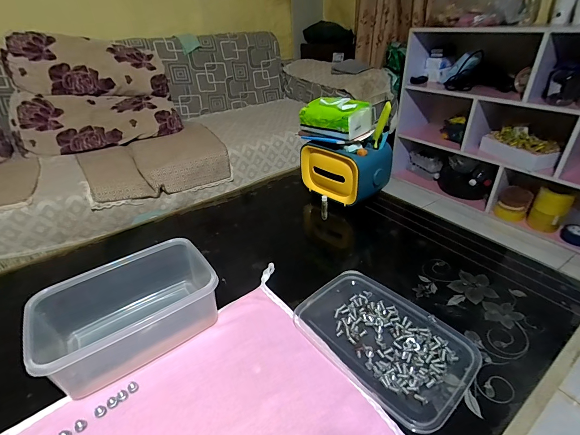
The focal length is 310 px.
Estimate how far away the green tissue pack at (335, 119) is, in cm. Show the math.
Endpoints: (299, 111), (373, 124)
Real size ≈ 17.5 cm
Apparent size = √((373 − 299)² + (124 − 111)²) = 75 px
Depth = focal length × real size / apparent size = 310 × 17.5 / 75 = 72.3 cm
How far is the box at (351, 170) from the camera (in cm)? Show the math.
Endpoints: (301, 174), (390, 174)
Real size ≈ 23.0 cm
Apparent size = 390 − 301 = 89 px
Depth = focal length × real size / apparent size = 310 × 23.0 / 89 = 80.1 cm
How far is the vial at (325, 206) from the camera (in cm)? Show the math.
Endpoints: (324, 195), (324, 220)
Real size ≈ 6.0 cm
Apparent size = 220 − 195 = 25 px
Depth = focal length × real size / apparent size = 310 × 6.0 / 25 = 74.4 cm
